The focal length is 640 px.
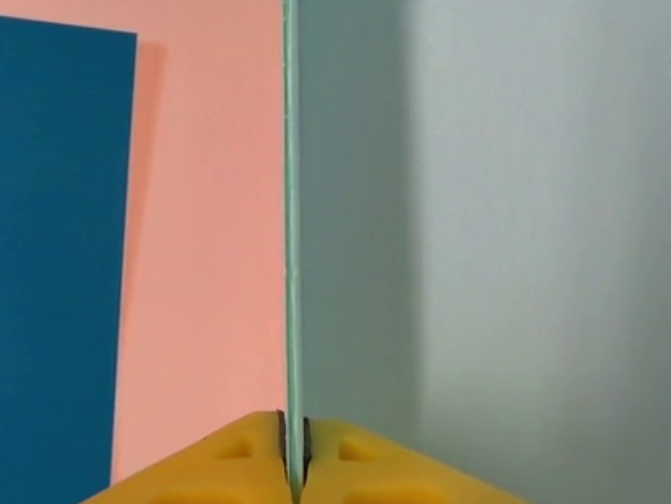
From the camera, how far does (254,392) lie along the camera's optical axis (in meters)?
0.37

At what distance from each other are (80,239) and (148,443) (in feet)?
0.39

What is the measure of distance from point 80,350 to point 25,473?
2.80 inches

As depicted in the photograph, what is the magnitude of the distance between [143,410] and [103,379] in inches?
1.13

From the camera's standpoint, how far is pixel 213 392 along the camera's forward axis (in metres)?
0.37

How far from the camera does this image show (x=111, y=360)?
0.35 meters

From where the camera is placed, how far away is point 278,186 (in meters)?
0.37

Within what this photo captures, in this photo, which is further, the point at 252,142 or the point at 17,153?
the point at 252,142

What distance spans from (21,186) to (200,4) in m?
0.14

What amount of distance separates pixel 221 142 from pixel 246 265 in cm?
7.2

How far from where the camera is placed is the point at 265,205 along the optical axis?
0.37 m

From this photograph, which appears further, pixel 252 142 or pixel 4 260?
pixel 252 142

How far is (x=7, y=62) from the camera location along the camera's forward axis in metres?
0.32

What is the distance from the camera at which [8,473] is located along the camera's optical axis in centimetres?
33.5

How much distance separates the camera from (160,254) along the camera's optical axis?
354 millimetres

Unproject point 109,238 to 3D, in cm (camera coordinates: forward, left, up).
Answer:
(34.5, 12.5, 0.8)

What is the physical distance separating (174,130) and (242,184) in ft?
0.16

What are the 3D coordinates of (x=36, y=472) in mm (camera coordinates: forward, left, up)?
(340, 162, -119)

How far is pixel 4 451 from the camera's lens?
334 mm

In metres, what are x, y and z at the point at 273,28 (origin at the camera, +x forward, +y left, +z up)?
(0.367, 0.036, 0.131)
